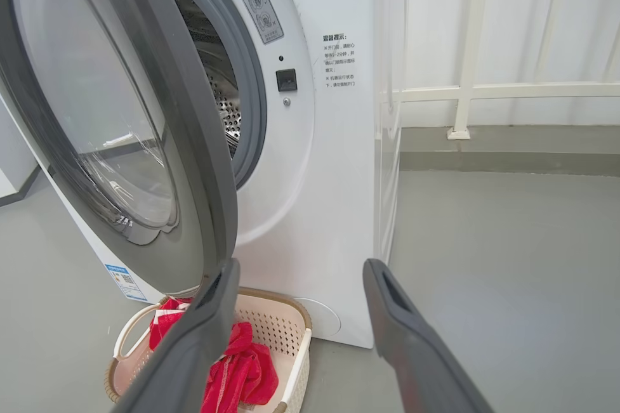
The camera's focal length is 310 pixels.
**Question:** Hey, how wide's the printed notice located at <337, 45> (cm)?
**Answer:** 3.2 centimeters.

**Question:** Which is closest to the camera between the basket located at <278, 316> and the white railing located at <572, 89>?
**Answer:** The basket.

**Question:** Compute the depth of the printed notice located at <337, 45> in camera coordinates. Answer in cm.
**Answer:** 29.9 centimeters.

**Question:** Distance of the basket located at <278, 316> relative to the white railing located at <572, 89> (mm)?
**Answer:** 1260 millimeters.

